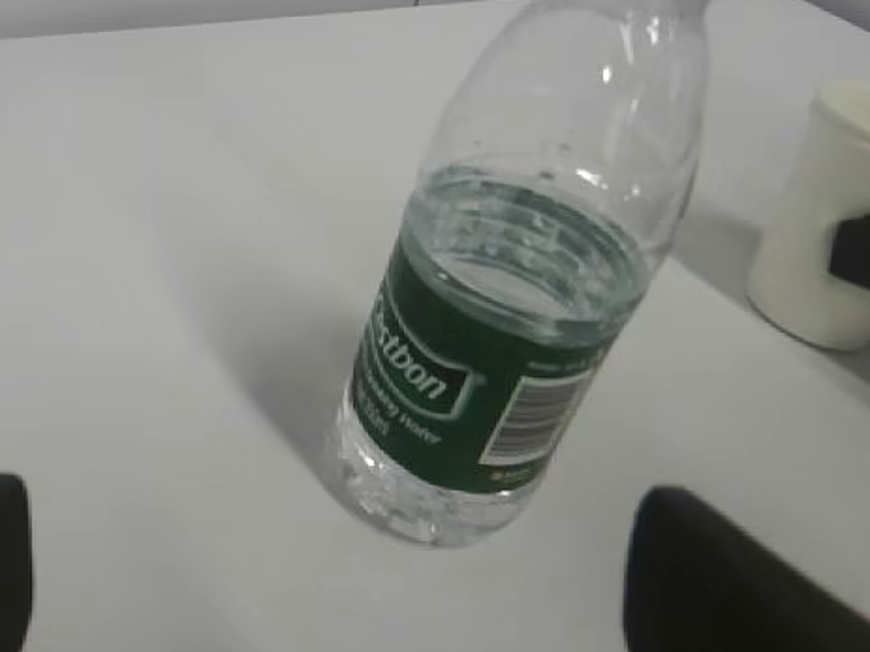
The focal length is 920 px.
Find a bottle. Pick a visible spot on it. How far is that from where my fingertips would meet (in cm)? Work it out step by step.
Where the fingertips would meet: pixel (340, 522), depth: about 12.0 cm
Bottle: pixel (521, 292), depth: about 20.1 cm
Forward = object depth - fingertip depth = 20.1 - 12.0 = 8.1 cm
Right of the fingertips: about 4.1 cm
Down from the fingertips: about -2.9 cm
Total distance = sqrt(forward^2 + right^2 + down^2) = sqrt(8.1^2 + 4.1^2 + (-2.9)^2) = 9.5 cm
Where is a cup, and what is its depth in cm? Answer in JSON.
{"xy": [805, 235], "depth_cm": 34.3}
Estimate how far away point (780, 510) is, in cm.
28.6
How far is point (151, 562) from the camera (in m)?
0.226
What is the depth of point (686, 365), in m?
0.337
